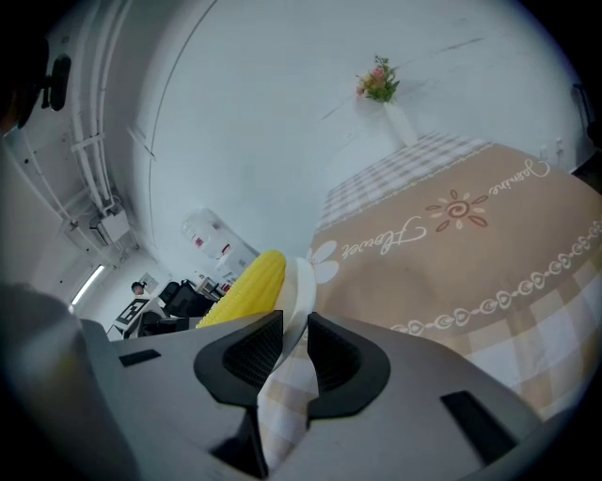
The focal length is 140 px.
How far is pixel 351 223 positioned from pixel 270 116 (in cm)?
66.9

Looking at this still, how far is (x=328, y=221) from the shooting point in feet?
1.517

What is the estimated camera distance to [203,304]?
185.9 cm

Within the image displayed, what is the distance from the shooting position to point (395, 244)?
21.2 centimetres

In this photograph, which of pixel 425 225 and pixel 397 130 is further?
pixel 397 130

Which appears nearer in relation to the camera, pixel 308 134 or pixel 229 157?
pixel 308 134

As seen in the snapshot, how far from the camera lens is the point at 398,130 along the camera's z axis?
437 millimetres

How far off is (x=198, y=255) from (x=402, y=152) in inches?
93.50

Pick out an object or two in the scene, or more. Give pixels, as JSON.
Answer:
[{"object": "corn", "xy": [245, 287]}]

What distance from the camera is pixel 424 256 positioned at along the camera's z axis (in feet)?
0.525

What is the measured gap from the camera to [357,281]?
0.215 m

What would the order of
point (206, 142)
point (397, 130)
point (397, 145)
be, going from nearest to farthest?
1. point (397, 130)
2. point (397, 145)
3. point (206, 142)

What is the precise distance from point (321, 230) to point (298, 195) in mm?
448

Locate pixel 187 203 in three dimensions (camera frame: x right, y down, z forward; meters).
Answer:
(-1.084, -0.376, 1.174)

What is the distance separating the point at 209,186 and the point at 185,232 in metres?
0.457

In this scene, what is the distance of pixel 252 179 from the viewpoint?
2.745ft

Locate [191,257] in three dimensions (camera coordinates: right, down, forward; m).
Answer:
(-1.746, 0.268, 2.016)

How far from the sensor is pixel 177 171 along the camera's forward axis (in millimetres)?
952
